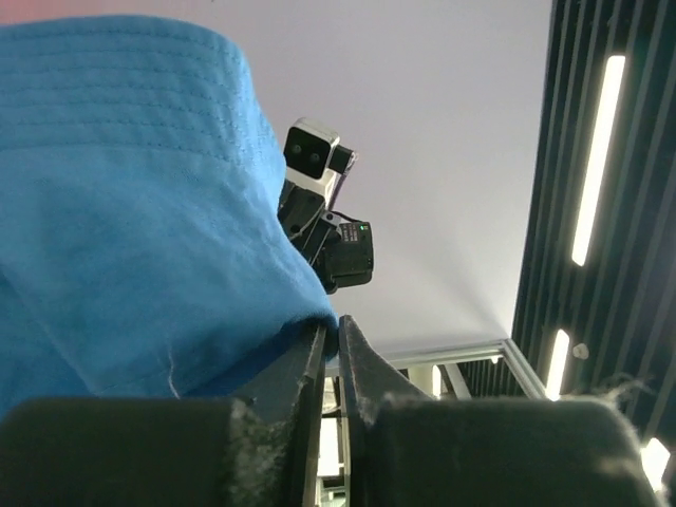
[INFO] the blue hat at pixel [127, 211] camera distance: 11.7 cm
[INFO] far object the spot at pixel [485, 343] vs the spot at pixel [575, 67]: the spot at pixel [575, 67]
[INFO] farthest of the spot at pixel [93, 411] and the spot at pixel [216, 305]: the spot at pixel [216, 305]
